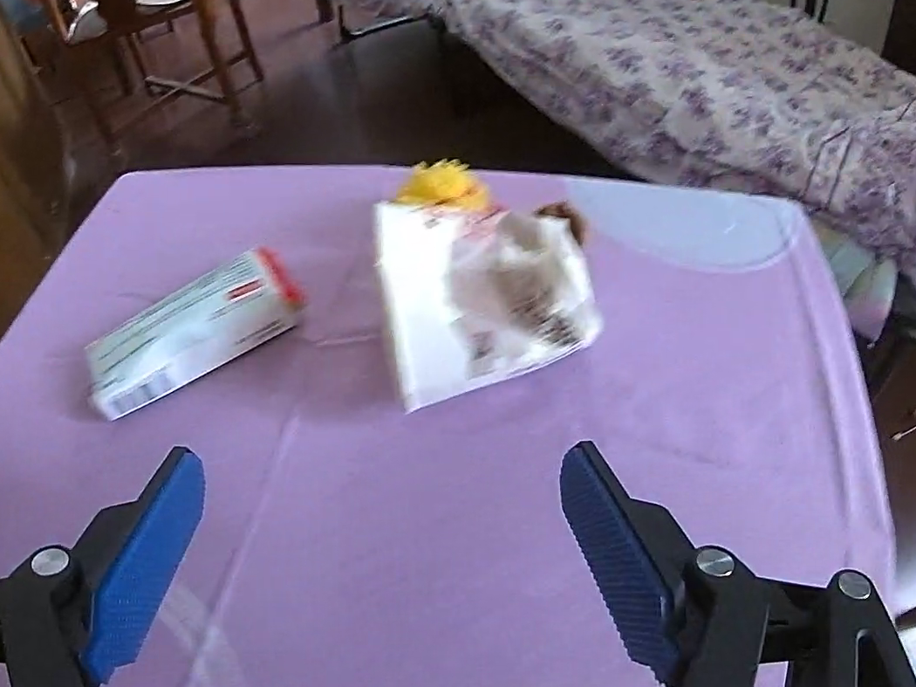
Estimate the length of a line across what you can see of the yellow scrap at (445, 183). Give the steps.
True size: about 4.1 cm
Endpoints: (405, 180), (486, 188)
Size in pixels = sqrt((486 - 405)^2 + (188 - 180)^2) = 81 px
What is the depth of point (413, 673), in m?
0.15
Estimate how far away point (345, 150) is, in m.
1.26
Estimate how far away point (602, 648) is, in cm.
14.1
